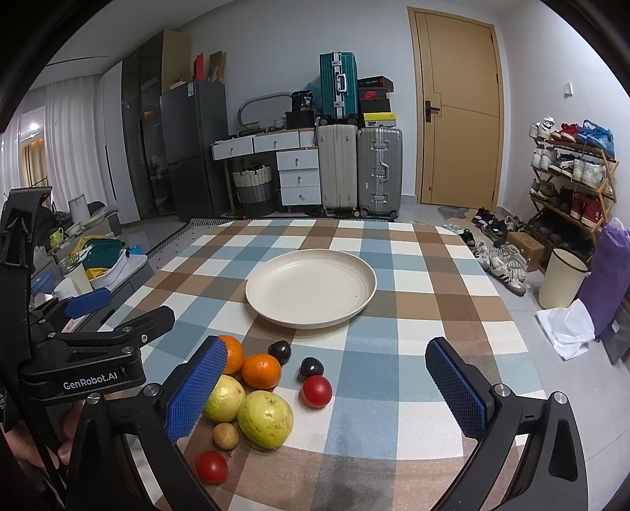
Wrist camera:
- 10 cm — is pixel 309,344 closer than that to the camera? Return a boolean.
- False
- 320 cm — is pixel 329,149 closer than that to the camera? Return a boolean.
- True
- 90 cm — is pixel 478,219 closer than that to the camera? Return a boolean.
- False
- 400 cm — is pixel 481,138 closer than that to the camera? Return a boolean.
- True
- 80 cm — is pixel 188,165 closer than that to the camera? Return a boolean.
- False
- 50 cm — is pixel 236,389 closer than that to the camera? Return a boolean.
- True
